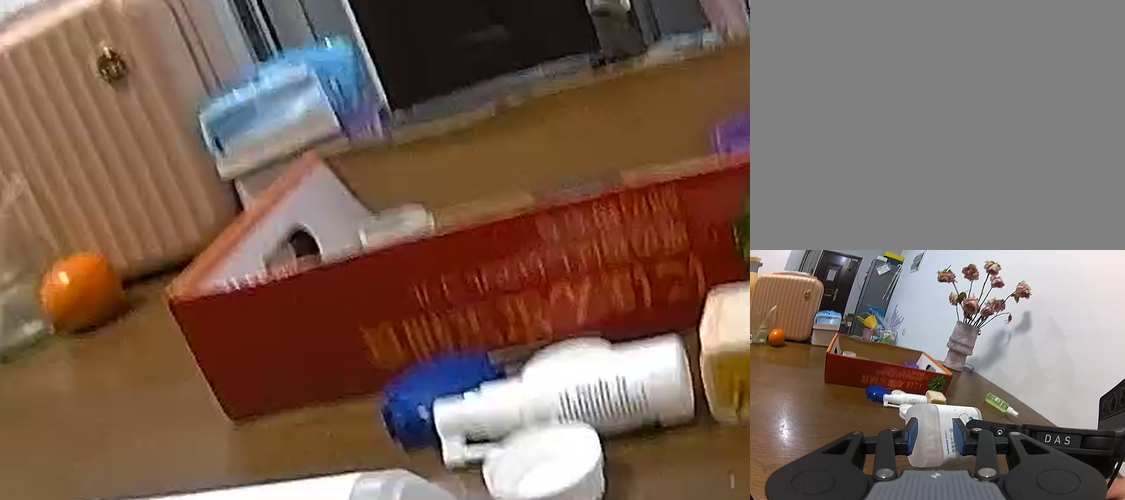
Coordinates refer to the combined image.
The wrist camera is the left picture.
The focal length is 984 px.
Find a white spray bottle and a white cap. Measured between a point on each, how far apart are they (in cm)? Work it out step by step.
White spray bottle: pixel (572, 397), depth ≈ 34.1 cm
White cap: pixel (543, 473), depth ≈ 31.7 cm
Difference across the image ≈ 2.9 cm
Depth difference = 34.1 - 31.7 = 2.4 cm
Straight-line distance = √(difference across the image² + depth difference²) = √(2.9² + 2.4²) = 3.8 cm
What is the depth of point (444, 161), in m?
0.618
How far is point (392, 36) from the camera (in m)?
4.911
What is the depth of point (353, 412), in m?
0.447
